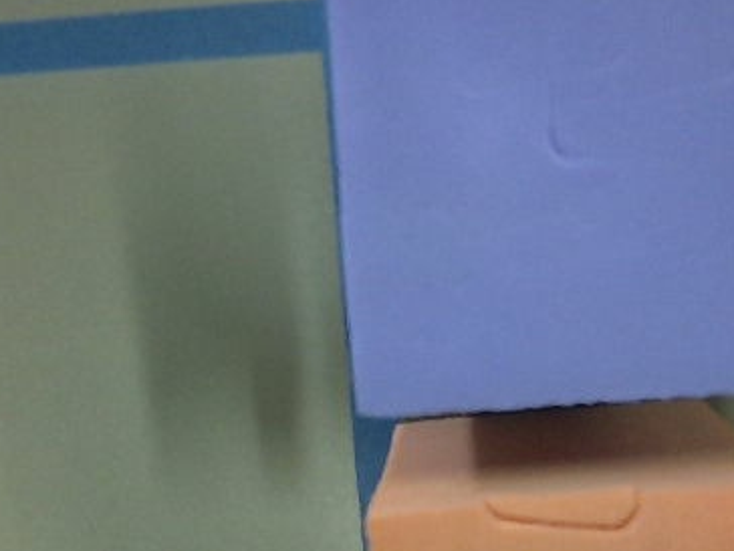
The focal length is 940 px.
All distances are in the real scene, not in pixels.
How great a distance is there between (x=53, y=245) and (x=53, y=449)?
0.043 m

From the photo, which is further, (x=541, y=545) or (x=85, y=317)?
(x=85, y=317)

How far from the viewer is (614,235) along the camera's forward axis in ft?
0.412

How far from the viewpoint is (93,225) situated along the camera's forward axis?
19.8 centimetres

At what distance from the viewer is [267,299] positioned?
0.195 meters

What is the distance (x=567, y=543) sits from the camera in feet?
0.420

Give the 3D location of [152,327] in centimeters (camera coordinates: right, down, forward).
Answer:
(-4.4, 1.1, 19.8)

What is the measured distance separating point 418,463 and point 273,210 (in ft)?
0.220

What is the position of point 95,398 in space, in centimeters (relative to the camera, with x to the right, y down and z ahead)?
(-5.7, 2.6, 20.1)

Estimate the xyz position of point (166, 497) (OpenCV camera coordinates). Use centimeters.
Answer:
(-4.3, 4.7, 20.1)

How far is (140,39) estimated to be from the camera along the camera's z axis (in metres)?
0.194

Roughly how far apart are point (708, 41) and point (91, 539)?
0.518 ft

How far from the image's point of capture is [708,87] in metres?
0.123

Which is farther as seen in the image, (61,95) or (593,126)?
(61,95)

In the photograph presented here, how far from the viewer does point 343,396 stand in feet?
0.638

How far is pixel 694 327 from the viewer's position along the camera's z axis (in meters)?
0.125

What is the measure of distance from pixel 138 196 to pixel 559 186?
100 millimetres

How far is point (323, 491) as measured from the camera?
0.196m

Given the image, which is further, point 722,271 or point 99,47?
point 99,47

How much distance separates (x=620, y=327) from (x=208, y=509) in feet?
0.358
